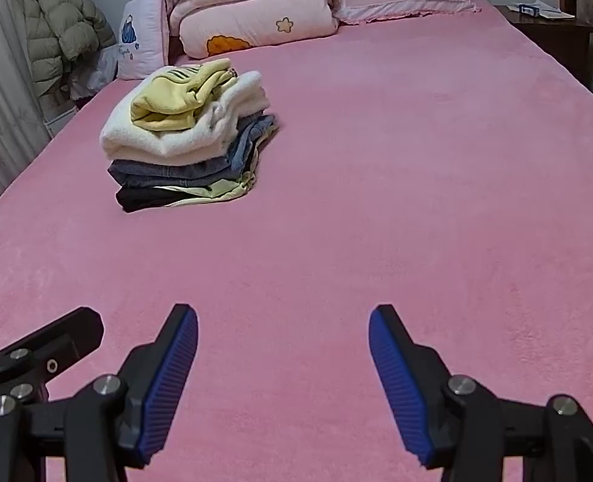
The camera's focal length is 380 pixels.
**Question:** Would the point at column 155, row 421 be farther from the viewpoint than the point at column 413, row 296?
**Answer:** no

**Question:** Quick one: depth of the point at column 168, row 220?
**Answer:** 63.4cm

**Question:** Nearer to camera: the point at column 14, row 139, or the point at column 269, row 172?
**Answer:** the point at column 269, row 172

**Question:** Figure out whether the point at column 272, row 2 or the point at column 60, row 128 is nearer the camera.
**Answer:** the point at column 272, row 2

